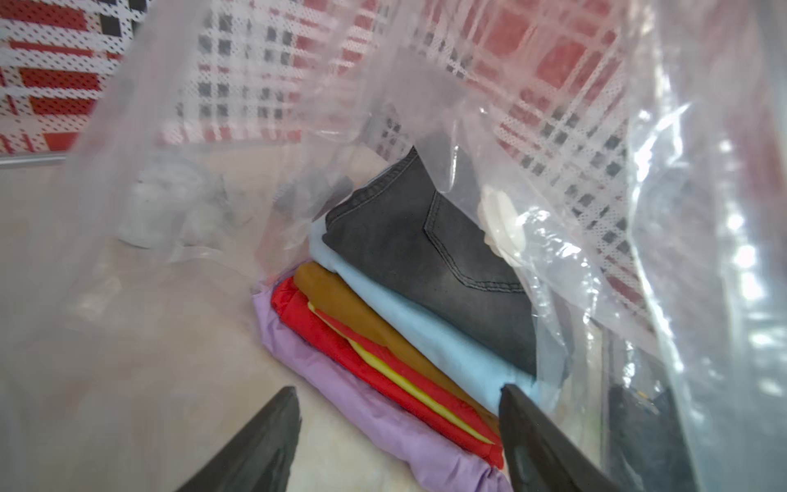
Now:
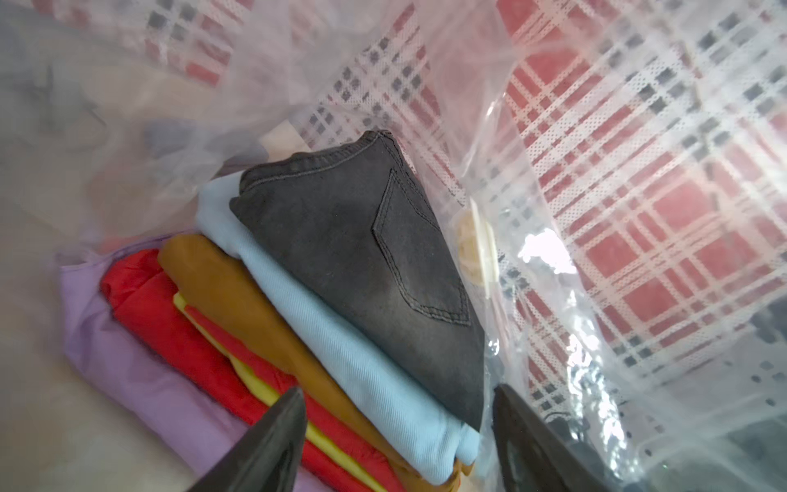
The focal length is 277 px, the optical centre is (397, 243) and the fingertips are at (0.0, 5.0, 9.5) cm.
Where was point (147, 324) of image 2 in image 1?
[298, 323]
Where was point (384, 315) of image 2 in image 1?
[439, 295]
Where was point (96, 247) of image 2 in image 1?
[265, 283]
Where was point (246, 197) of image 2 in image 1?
[330, 232]
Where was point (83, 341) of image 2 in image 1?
[270, 336]
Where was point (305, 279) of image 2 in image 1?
[377, 278]
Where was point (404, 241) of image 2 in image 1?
[459, 230]
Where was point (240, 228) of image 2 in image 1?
[332, 253]
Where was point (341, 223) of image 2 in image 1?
[396, 231]
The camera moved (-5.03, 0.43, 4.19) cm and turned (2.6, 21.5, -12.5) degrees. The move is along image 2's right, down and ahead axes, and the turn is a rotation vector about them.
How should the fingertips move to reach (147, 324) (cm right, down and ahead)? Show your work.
Match in image 1: (298, 323)
Lens distortion: small, but non-square pixels can throw off triangulation
Depth ≈ 17.9 cm
Right of the camera ≈ -16.3 cm
Down from the camera ≈ 4.9 cm
From the fingertips = (right, down, depth) - fingertips = (-16.3, 4.9, 17.9) - (0.0, 5.0, 9.5) = (-16.3, -0.1, 8.4) cm
Between the fingers? no
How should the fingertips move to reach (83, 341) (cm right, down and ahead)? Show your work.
Match in image 1: (270, 336)
Lens distortion: small, but non-square pixels can throw off triangulation
Depth ≈ 17.2 cm
Right of the camera ≈ -19.6 cm
Down from the camera ≈ 5.7 cm
From the fingertips = (right, down, depth) - fingertips = (-19.6, 5.7, 17.2) - (0.0, 5.0, 9.5) = (-19.6, 0.7, 7.7) cm
Between the fingers? no
